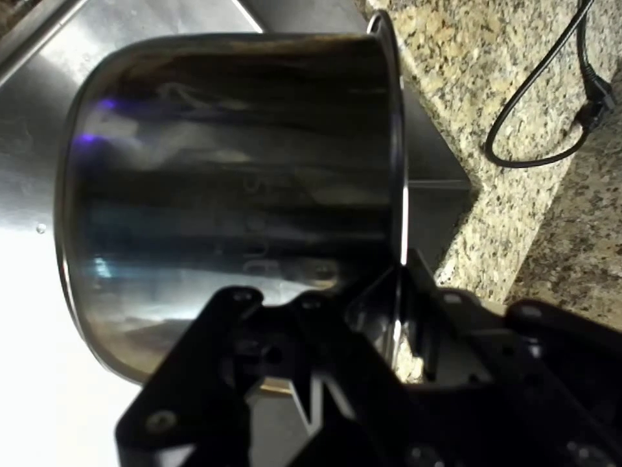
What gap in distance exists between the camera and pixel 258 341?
0.360 ft

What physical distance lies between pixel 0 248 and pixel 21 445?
0.582 feet

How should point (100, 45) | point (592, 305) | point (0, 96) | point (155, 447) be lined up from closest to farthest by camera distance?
point (155, 447), point (0, 96), point (100, 45), point (592, 305)

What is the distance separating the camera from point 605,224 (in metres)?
0.541

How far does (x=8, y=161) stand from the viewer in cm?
38.4

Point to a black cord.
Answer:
(525, 163)

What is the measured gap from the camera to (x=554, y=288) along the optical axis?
0.531 metres

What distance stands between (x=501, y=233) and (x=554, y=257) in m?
0.074

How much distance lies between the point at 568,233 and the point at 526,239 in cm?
4.6

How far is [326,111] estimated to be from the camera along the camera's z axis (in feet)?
0.496

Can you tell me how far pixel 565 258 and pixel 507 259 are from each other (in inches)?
2.44

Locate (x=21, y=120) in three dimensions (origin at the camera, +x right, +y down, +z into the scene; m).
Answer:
(-0.236, -0.092, 0.386)

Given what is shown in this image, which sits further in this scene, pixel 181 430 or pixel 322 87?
pixel 322 87

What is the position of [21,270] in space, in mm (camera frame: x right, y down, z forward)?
(-245, 32, 401)

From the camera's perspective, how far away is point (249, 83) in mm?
156

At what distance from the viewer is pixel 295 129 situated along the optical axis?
0.494ft

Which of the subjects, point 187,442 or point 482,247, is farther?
point 482,247

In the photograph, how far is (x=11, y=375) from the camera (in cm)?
40.7
